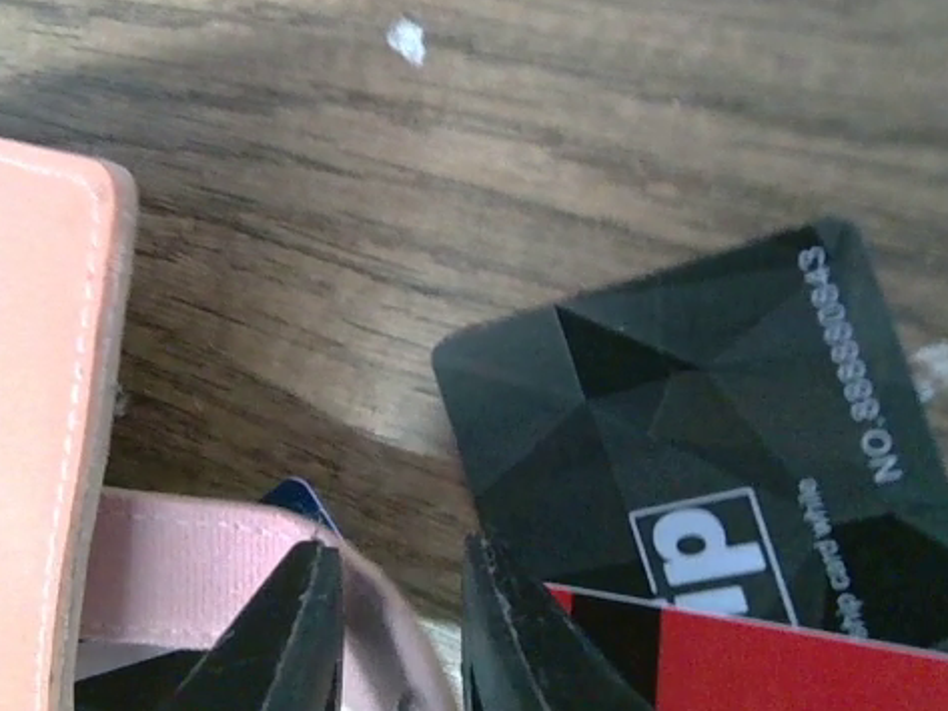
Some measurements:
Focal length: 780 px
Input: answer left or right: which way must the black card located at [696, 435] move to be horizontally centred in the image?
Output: left
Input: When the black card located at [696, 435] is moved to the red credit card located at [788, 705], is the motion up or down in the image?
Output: down
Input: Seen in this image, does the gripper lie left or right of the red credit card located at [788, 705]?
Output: left
